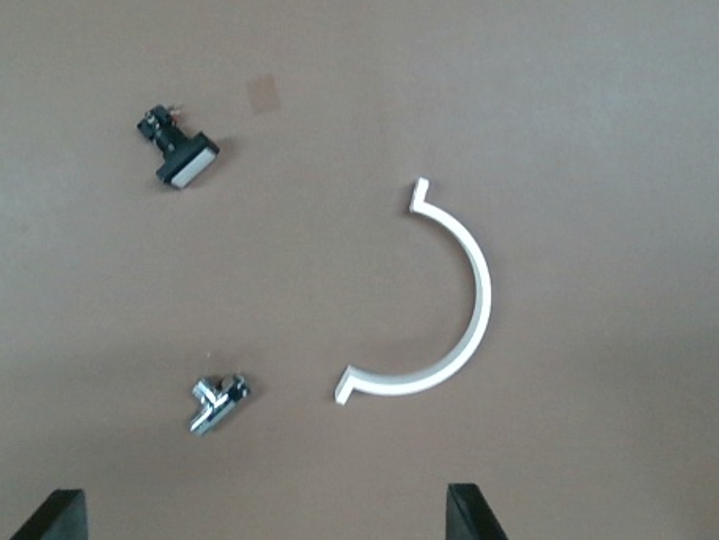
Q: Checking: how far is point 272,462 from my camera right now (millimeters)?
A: About 526 millimeters.
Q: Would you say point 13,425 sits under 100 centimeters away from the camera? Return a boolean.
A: True
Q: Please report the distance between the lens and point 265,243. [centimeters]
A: About 51.0 centimeters.
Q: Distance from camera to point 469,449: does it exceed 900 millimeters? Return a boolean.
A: False
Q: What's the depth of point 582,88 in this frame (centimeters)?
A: About 51.1 centimeters.
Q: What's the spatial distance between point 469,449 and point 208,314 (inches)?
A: About 9.9 inches.
